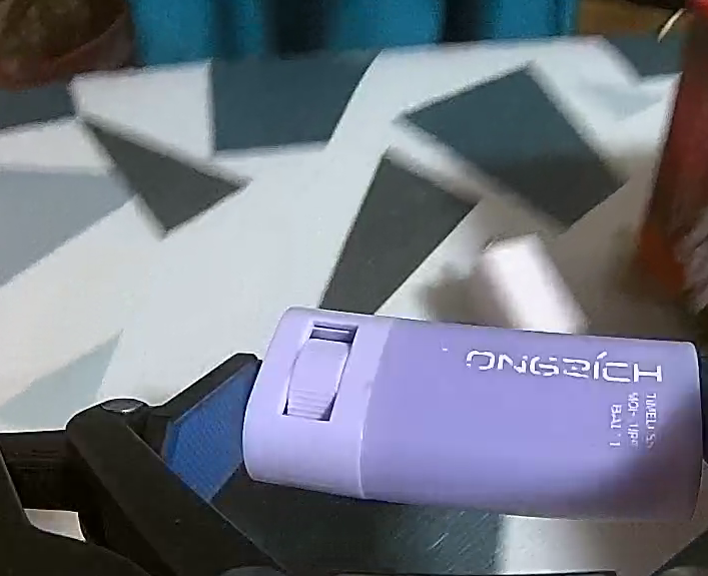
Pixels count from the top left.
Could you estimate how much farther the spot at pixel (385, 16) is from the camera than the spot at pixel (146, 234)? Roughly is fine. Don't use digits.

One hundred twenty-nine millimetres

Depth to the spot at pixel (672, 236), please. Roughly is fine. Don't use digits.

Two hundred seventy-eight millimetres

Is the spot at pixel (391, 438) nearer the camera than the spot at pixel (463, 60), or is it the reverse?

The spot at pixel (391, 438)

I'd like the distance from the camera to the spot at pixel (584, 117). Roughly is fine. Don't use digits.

Four hundred four millimetres

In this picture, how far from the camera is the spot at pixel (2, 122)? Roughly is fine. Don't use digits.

Four hundred seventeen millimetres

